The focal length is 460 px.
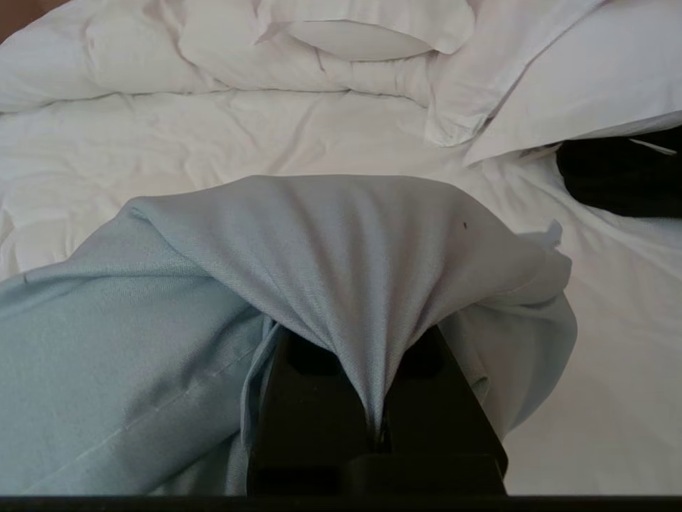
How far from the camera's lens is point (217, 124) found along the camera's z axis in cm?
107.7

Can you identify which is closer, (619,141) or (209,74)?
(619,141)

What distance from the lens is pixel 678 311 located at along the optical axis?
0.59 meters

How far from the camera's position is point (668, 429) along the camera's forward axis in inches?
19.57

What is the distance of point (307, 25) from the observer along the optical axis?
93.2 centimetres

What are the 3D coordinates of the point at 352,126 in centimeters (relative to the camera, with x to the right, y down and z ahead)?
(2.4, -28.0, 99.1)

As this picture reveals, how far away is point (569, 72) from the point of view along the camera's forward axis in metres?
0.69

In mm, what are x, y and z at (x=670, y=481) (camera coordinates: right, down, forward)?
(326, 223, 465)

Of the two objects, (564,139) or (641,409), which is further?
(564,139)

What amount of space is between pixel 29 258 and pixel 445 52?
34.18 inches

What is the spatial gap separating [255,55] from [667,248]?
36.25 inches

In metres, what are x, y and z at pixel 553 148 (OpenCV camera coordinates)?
(0.375, -0.191, 0.829)

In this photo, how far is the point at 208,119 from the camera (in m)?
1.10

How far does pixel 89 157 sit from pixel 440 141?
2.640 ft

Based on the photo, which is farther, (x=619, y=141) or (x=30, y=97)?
(x=30, y=97)

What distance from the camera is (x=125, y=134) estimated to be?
1100mm

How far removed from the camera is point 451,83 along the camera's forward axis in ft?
2.85

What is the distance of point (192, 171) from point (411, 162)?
0.46m

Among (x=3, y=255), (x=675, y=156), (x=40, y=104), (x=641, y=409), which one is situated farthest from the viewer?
(x=40, y=104)

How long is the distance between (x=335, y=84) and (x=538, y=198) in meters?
0.55

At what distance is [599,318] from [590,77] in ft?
1.14

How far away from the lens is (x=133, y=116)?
1.16m

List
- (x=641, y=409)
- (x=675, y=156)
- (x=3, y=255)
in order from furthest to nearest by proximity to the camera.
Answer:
(x=3, y=255) > (x=675, y=156) > (x=641, y=409)
